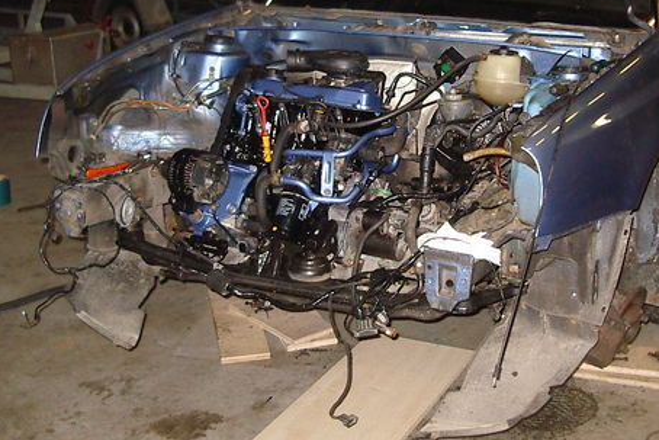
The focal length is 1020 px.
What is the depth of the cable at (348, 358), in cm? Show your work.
Edges: (344, 319), (345, 427)
Physical size ≈ 28.5 cm
Apparent size = √((345 − 344)² + (427 − 319)²) = 108 px
Distance from the camera = focal length × physical size ÷ apparent size = 1020 × 28.5 ÷ 108 = 269.2 cm
